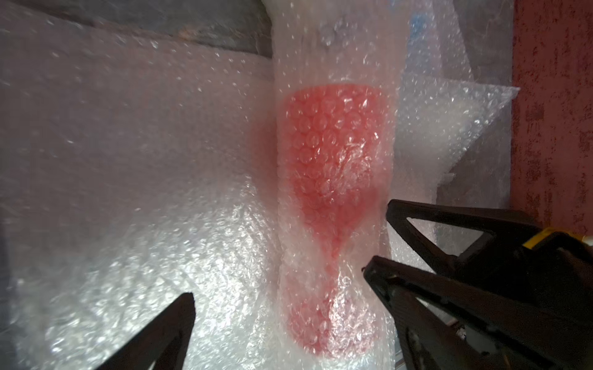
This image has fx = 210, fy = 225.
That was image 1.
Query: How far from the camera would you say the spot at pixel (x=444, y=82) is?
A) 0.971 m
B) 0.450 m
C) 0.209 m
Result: C)
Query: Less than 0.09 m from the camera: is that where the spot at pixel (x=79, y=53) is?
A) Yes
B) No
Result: B)
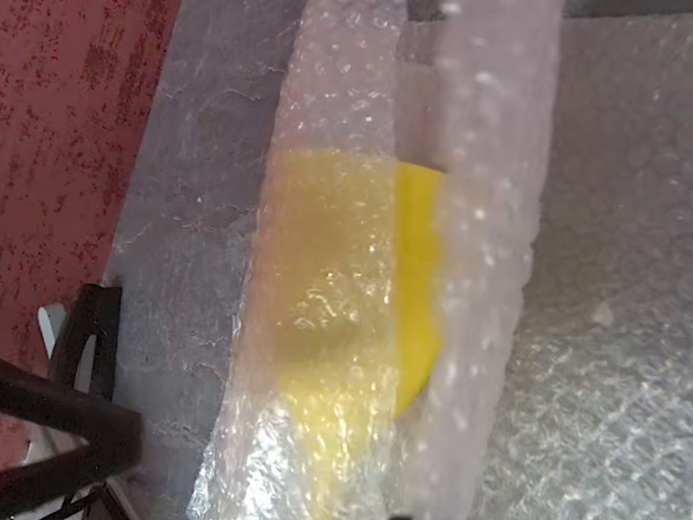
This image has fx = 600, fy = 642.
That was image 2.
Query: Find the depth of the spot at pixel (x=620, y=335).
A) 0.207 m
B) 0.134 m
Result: A)
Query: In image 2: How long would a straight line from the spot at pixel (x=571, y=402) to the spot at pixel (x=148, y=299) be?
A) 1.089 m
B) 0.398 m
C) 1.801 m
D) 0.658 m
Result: B)
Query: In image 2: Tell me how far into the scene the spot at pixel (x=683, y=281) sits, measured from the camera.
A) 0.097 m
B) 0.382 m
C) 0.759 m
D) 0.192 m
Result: D)
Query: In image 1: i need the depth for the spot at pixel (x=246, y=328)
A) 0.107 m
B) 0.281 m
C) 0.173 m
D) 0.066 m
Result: C)
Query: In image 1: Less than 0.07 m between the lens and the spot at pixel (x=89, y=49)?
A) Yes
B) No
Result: B)
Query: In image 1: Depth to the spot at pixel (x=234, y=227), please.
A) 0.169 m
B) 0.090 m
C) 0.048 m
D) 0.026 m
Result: A)
